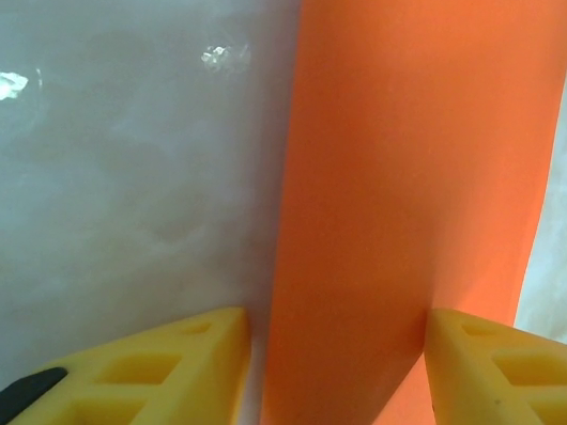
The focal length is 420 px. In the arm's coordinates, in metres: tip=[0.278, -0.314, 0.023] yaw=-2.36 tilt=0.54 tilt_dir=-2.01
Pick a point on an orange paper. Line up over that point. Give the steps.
Orange paper: at (439, 25)
Spot straight below the gripper: (330, 319)
Gap right in the image ≈ 0.027 m
Gap up in the image ≈ 0.064 m
Image right, in the arm's axes = (cos(yaw), sin(yaw)) = (cos(-2.36), sin(-2.36)) = (-0.710, -0.704)
Image up, in the arm's axes = (-sin(yaw), cos(yaw)) = (0.704, -0.710)
Move = gap right × image right + gap up × image up = 0.027 × (-0.710, -0.704) + 0.064 × (0.704, -0.710) = (0.026, -0.064) m
New position = tip + move = (0.278, -0.314) + (0.026, -0.064) = (0.304, -0.378) m
Distance to move = √(0.026² + (-0.064)²) = 0.069 m
Lined up before the move (within 0.02 m)? 0.069 ≥ 0.02, so no
